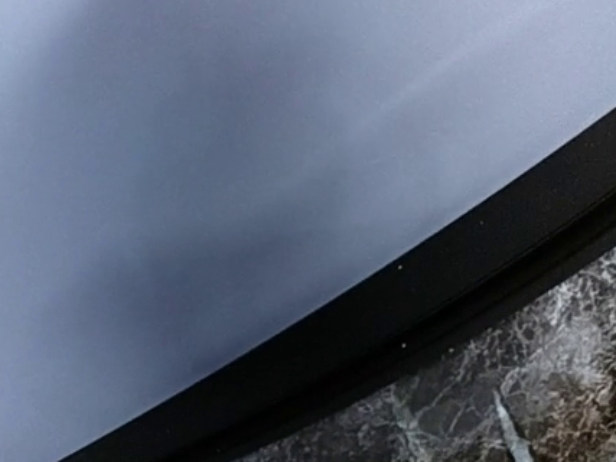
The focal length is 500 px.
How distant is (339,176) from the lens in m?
0.107

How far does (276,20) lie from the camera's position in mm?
75

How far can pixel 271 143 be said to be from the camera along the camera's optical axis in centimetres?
9.4

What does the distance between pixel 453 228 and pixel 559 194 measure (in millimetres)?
30

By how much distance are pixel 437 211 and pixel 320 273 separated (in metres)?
0.035

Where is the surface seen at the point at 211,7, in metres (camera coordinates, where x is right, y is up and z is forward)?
(-0.014, 0.034, 0.069)

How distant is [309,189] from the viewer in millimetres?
108

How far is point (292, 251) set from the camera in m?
0.123

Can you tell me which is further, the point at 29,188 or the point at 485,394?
the point at 485,394

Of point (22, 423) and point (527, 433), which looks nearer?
point (527, 433)

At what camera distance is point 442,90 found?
96 mm

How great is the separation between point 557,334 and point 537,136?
0.048m

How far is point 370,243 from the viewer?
12.9 cm

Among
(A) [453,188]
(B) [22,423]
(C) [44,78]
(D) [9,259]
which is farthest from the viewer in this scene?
(B) [22,423]

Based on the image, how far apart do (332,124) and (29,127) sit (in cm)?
5.6

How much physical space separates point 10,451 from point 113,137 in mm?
179

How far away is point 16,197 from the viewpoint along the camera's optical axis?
0.083 metres

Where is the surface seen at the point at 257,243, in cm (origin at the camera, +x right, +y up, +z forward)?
(-1.2, -0.3, 11.6)

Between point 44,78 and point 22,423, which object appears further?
point 22,423

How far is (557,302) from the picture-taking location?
10.1 cm

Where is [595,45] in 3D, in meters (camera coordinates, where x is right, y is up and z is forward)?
(0.066, 0.042, 0.095)

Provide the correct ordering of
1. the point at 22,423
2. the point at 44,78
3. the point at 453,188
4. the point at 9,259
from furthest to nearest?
the point at 22,423 > the point at 453,188 > the point at 9,259 > the point at 44,78

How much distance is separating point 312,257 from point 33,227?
2.68 inches
